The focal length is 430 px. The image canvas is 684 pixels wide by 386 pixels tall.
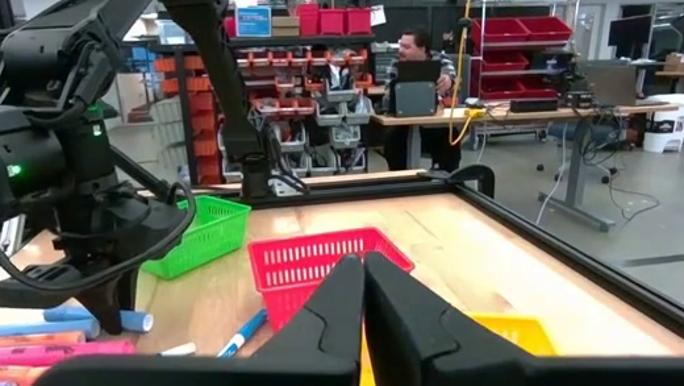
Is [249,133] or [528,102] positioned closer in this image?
[249,133]

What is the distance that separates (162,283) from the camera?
0.49m

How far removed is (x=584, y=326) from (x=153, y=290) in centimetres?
45.0

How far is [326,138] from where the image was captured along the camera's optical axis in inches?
87.50

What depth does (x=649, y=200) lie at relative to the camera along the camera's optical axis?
3022mm

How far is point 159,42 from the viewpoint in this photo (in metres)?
2.35

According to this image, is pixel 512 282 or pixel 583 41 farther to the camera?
pixel 583 41

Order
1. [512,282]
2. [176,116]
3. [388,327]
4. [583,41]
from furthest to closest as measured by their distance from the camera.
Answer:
[583,41] → [176,116] → [512,282] → [388,327]

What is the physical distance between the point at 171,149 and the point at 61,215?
2259 millimetres

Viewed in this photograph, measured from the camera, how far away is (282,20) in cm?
203.3

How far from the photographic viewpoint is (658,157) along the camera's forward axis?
407.2 centimetres

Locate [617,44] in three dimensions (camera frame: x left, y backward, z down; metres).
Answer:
(-2.521, -4.058, -1.365)

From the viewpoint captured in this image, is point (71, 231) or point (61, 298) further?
point (71, 231)

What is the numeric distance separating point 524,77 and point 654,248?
5.980 feet

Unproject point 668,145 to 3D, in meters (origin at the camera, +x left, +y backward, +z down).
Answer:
(-2.860, -3.905, -0.415)

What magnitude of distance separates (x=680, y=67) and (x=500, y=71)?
6.662ft

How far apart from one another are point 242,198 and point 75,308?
1.249ft

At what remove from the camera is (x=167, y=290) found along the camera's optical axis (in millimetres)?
480

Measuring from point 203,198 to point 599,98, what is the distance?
2593 millimetres

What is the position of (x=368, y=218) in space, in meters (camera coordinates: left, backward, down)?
(-0.042, -0.691, 0.040)

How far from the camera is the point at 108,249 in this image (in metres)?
0.34

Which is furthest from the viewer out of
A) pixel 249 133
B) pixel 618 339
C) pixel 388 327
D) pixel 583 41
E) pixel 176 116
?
pixel 583 41

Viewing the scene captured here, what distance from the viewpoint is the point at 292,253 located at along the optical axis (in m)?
0.47
